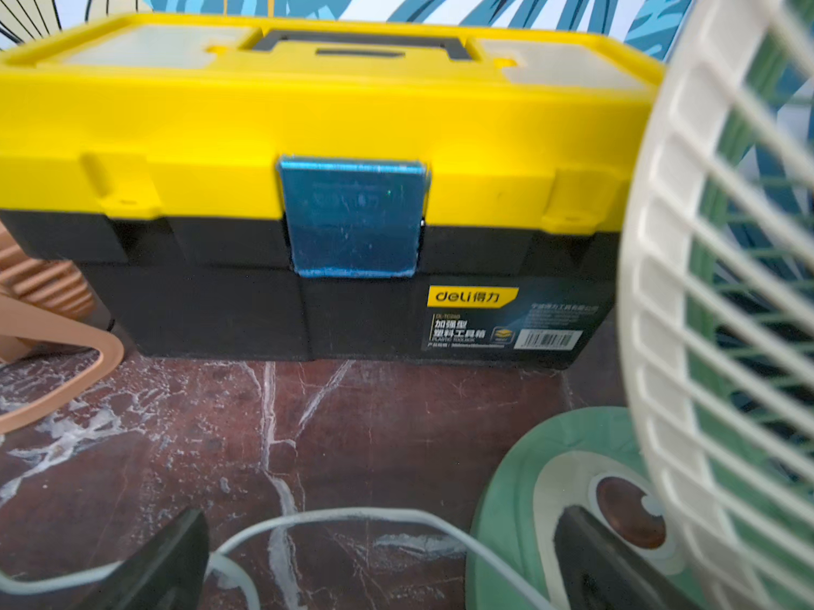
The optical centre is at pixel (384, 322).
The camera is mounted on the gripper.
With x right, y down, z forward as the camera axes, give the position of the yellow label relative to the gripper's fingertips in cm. [5.5, -6.4, 12.8]
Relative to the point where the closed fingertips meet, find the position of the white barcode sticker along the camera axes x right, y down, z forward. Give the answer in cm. [11.4, -3.8, 15.4]
